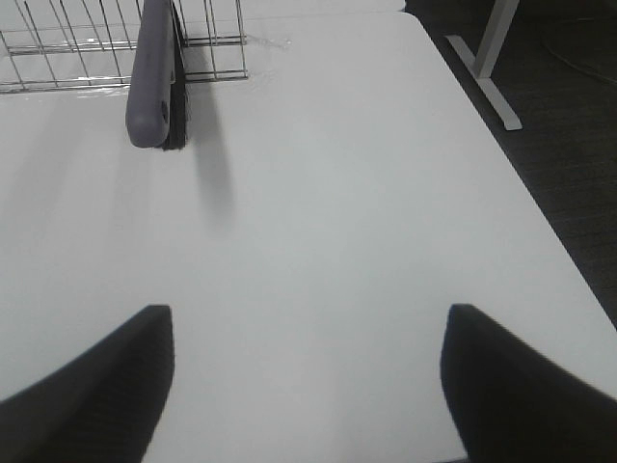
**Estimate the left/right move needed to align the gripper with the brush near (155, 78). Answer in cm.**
left 10.9 centimeters

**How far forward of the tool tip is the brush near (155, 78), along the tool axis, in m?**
0.278 meters

